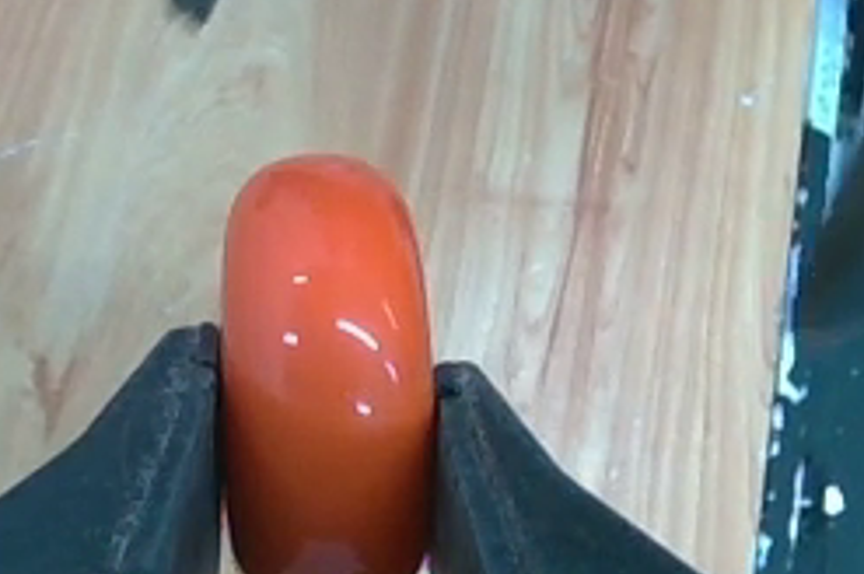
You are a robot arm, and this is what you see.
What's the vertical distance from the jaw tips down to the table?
22.8 centimeters
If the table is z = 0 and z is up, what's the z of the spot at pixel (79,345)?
0.0 centimeters
